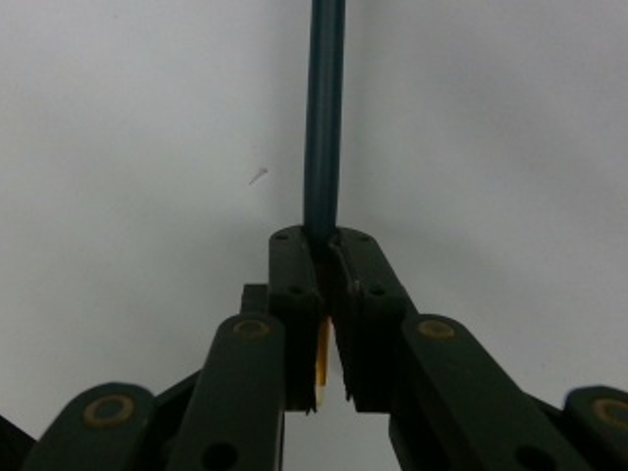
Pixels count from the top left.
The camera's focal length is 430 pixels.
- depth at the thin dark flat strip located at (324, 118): 9.1 centimeters
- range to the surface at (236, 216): 11.5 centimeters
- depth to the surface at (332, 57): 8.8 centimeters
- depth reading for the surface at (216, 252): 11.8 centimeters
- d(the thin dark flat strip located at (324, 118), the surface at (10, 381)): 12.7 centimeters
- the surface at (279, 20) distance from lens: 10.2 centimeters
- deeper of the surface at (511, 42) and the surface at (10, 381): the surface at (10, 381)
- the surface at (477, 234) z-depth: 11.9 centimeters
